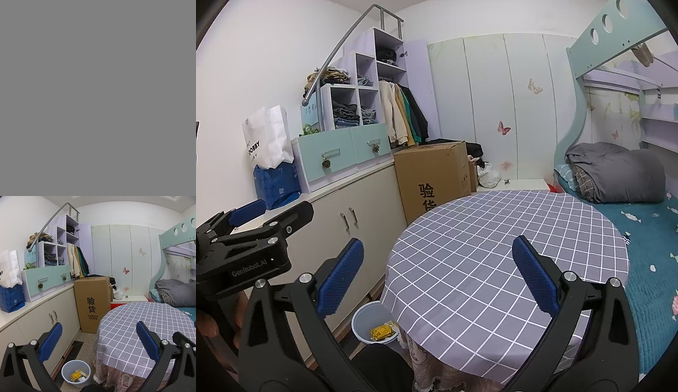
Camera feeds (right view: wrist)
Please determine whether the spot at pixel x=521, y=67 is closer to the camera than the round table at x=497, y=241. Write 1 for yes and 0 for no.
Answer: 0
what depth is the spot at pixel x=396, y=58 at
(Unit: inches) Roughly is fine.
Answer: 62 inches
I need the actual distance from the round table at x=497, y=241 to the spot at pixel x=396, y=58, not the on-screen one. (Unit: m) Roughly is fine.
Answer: 1.95 meters
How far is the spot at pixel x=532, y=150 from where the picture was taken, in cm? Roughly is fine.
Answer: 154 centimeters
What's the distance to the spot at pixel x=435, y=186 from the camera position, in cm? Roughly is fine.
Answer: 122 centimeters
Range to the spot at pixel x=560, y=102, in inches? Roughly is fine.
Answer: 51 inches
